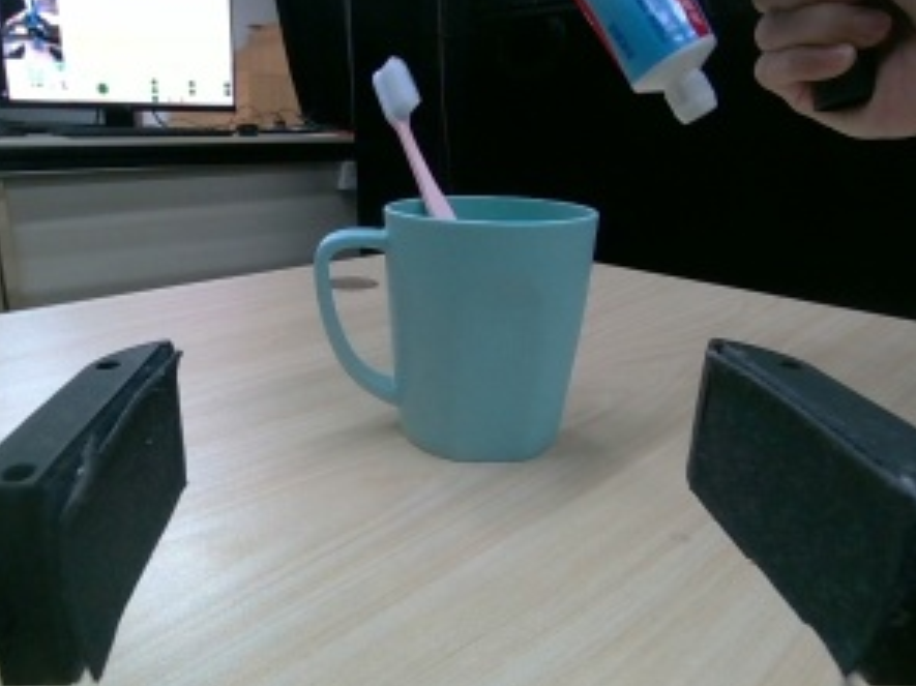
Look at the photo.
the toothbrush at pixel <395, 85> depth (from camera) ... 31.2 centimeters
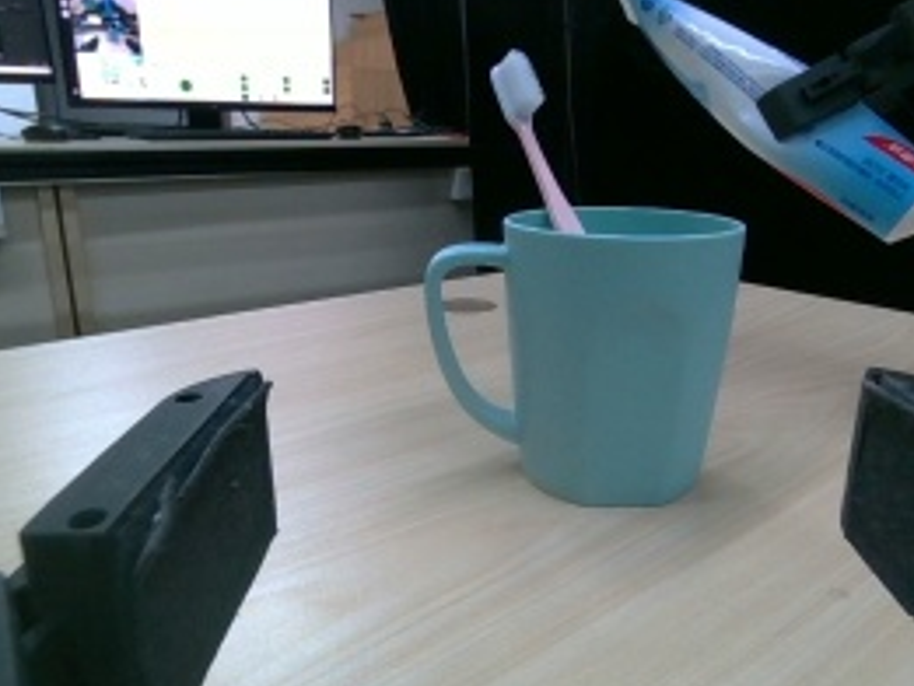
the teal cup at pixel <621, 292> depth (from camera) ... 24.6 centimeters
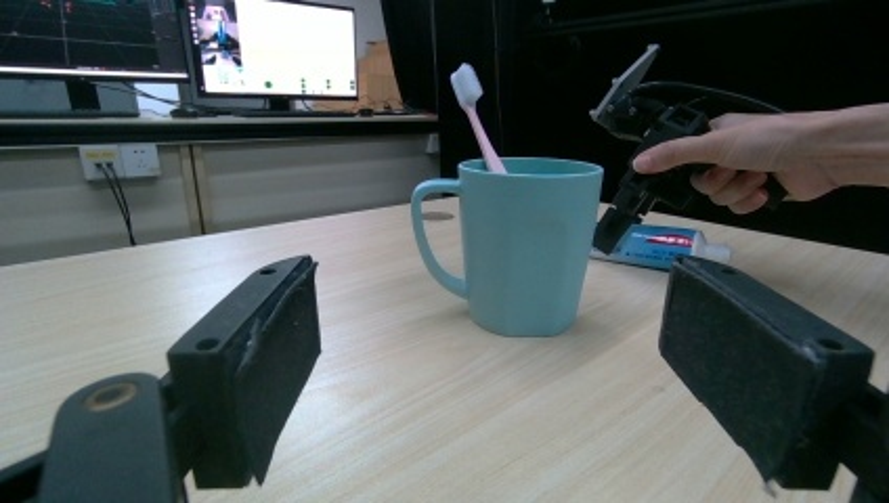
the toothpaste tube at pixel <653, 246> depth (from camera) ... 38.5 centimeters
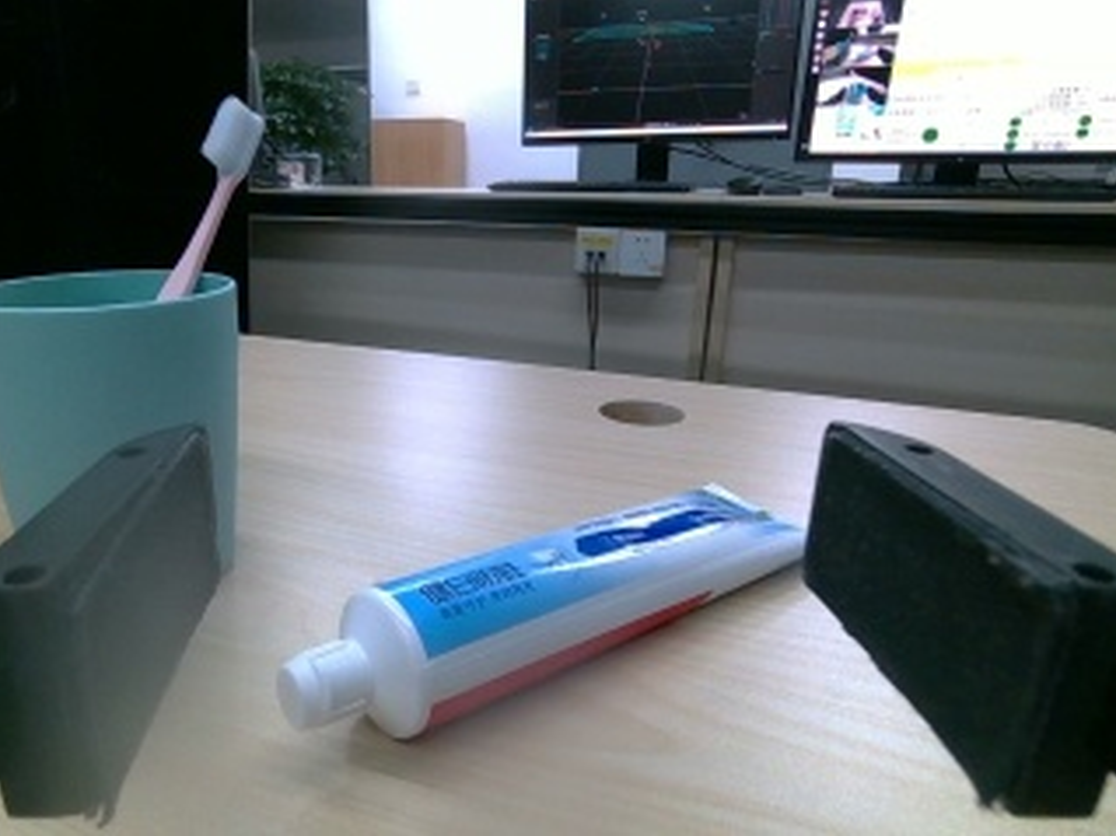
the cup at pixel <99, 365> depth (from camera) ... 21.2 centimeters
